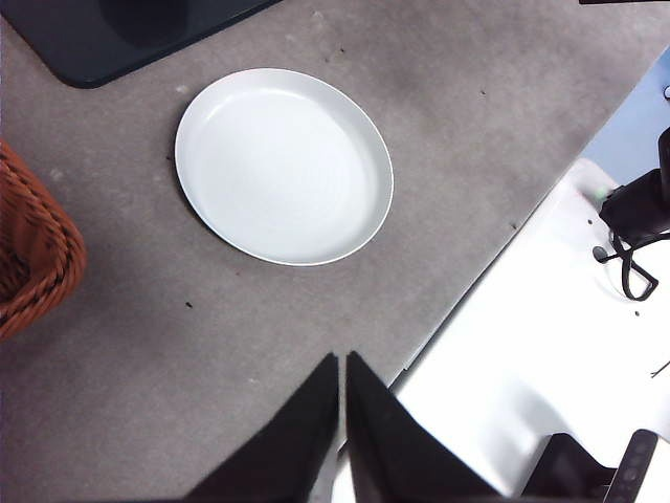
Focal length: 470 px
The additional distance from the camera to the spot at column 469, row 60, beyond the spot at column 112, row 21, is 14.4 centimeters.
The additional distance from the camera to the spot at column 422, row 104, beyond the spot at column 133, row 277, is 15.7 centimeters.
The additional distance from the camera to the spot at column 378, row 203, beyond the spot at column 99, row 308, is 9.5 centimeters.
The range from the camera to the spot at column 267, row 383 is 35.2 centimeters.
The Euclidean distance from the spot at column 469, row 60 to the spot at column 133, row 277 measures 43.3 centimeters.
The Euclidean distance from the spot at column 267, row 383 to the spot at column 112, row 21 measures 33.0 centimeters.
